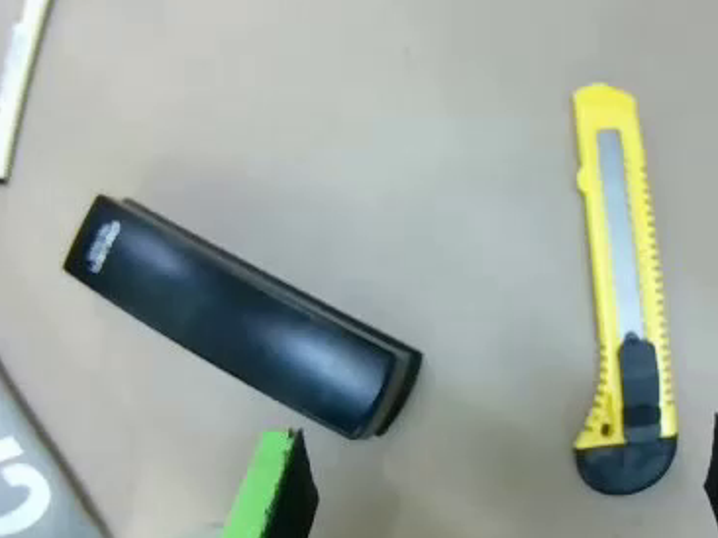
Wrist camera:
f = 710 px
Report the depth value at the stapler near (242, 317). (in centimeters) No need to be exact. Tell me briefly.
Along the camera's viewing axis, the stapler near (242, 317) is 21 cm out.
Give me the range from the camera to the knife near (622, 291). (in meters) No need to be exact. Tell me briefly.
The knife near (622, 291) appears at a camera distance of 0.24 m.
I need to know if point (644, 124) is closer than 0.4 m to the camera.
Yes.
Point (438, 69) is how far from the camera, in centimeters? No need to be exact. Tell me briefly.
From the lens, point (438, 69) is about 25 cm away.
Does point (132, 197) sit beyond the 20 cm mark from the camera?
Yes.
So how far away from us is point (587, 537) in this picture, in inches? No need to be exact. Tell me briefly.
Seen from the camera, point (587, 537) lies at a depth of 9 in.
